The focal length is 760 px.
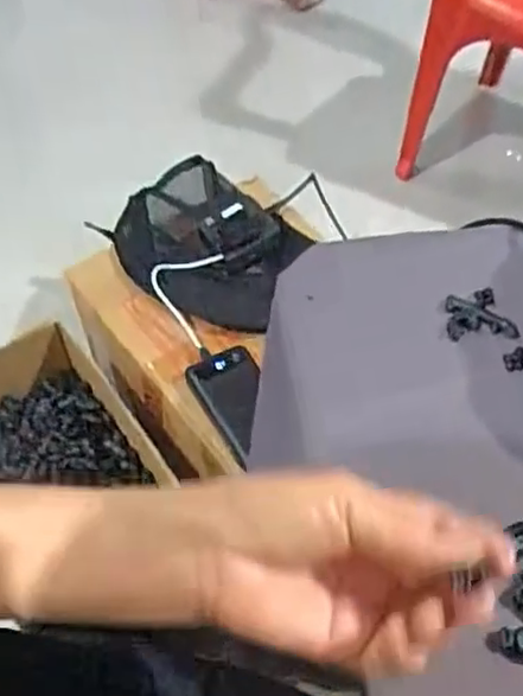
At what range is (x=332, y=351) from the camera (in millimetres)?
478

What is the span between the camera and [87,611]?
11.46 inches

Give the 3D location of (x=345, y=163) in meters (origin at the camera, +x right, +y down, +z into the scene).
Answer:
(0.157, -0.337, 1.446)

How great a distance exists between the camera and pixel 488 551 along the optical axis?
0.875 ft

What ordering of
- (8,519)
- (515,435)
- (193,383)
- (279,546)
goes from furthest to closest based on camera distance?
(193,383) → (515,435) → (8,519) → (279,546)

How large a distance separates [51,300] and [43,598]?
1.025 metres

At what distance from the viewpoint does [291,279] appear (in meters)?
0.509

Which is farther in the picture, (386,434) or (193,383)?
(193,383)

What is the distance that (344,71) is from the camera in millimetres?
1735

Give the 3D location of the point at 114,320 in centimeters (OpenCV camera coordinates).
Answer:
(-17.3, -2.9, 90.5)

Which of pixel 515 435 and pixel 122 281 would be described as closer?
pixel 515 435

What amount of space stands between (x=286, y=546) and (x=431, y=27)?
1087 millimetres

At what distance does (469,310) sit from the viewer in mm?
482

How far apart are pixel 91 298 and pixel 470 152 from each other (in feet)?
2.729

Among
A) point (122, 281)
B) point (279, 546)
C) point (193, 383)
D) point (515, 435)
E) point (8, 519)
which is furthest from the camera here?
point (122, 281)

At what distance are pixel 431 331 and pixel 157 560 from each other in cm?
26.0

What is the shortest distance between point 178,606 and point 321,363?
8.95 inches

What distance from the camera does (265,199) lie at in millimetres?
1043

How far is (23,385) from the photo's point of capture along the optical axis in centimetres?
100.2

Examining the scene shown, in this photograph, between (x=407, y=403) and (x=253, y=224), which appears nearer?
(x=407, y=403)

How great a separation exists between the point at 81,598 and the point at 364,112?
4.227 feet

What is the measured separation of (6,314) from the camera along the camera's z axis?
72.34 inches

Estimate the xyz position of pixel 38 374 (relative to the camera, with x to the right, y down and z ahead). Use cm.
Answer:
(-28.9, 3.7, 99.2)
